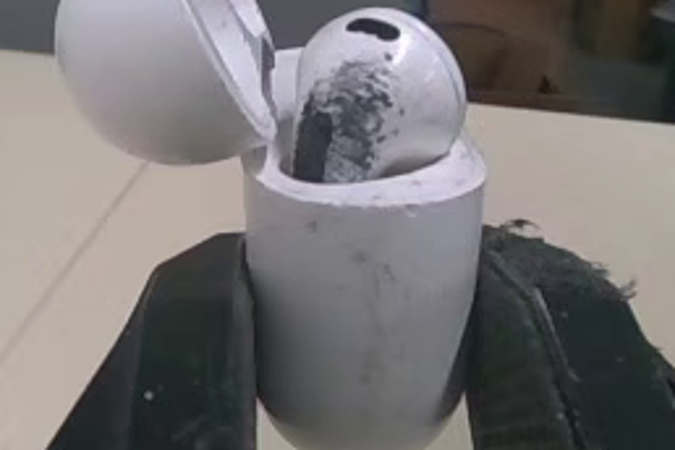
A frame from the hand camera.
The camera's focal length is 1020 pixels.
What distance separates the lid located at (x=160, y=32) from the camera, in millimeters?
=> 78 mm.
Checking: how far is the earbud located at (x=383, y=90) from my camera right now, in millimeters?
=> 82 mm.
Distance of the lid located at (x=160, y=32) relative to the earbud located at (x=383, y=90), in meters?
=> 0.018 m.
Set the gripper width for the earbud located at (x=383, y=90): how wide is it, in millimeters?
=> 14 mm.
